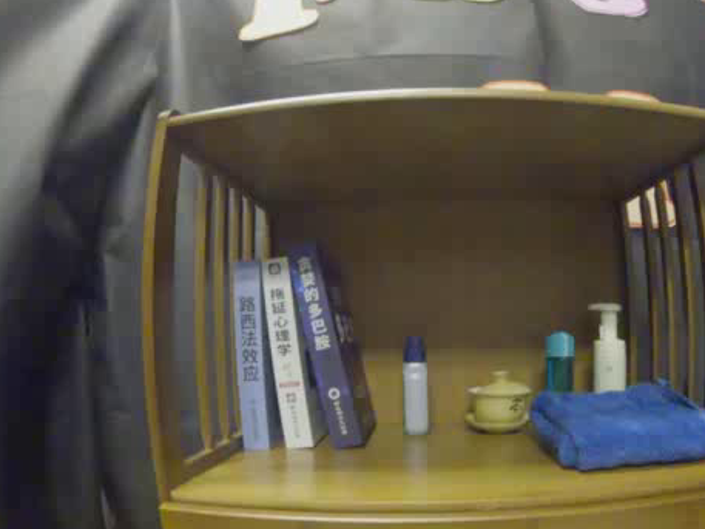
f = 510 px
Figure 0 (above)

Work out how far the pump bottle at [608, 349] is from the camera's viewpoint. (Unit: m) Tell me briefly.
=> Maybe 0.593 m.
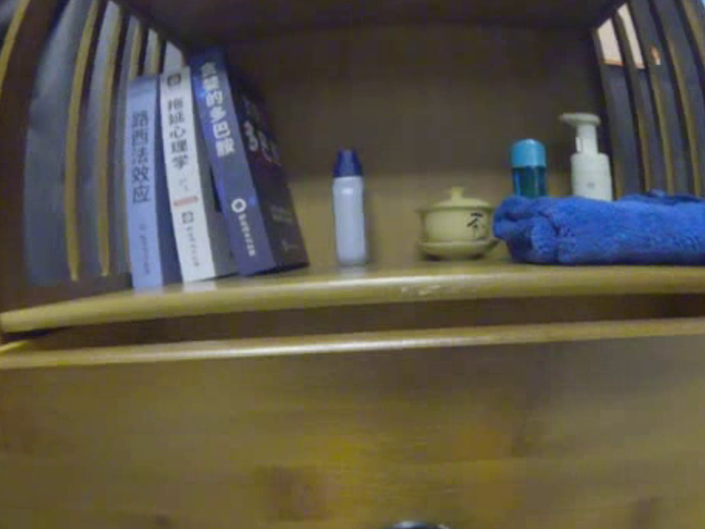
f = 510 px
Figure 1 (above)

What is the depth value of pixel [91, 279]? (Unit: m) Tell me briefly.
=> It's roughly 0.400 m from the lens.
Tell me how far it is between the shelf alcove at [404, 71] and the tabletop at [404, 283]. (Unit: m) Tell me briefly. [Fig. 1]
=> I get 0.460 m.
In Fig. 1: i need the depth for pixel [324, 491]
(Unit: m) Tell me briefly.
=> Maybe 0.133 m.
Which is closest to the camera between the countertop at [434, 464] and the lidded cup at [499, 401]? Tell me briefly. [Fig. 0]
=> Should be the countertop.
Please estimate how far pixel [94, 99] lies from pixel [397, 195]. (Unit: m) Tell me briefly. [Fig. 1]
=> Roughly 0.367 m.
